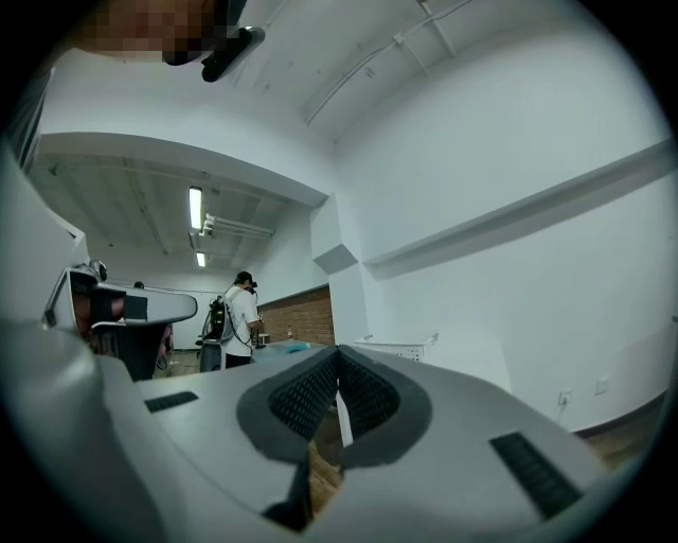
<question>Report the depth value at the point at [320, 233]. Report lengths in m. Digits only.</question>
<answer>1.39</answer>
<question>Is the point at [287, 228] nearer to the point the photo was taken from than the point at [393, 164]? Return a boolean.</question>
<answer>false</answer>
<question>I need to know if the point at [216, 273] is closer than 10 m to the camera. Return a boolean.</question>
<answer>true</answer>
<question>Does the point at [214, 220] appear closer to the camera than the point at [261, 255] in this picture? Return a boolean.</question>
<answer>true</answer>
